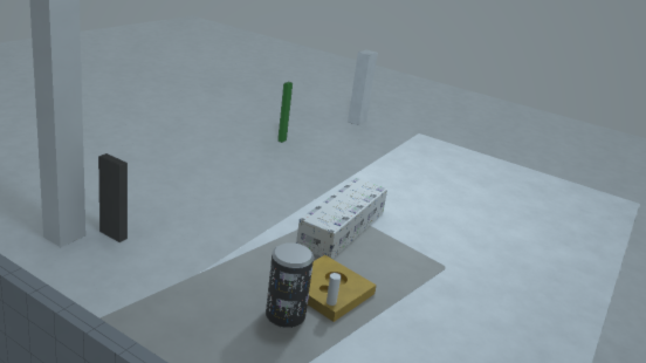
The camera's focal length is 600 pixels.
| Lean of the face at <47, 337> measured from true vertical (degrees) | 0 |
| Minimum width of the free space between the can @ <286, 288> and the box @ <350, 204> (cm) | 15.7 |
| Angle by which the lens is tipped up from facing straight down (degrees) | 64 |
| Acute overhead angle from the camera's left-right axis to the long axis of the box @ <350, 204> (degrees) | 60 |
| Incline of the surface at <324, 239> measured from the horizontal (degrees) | 90 |
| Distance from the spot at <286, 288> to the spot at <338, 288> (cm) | 10.5 |
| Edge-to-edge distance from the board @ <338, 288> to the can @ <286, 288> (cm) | 1.7 |
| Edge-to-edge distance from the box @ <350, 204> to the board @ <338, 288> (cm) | 1.5 |
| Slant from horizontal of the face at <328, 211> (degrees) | 0 |
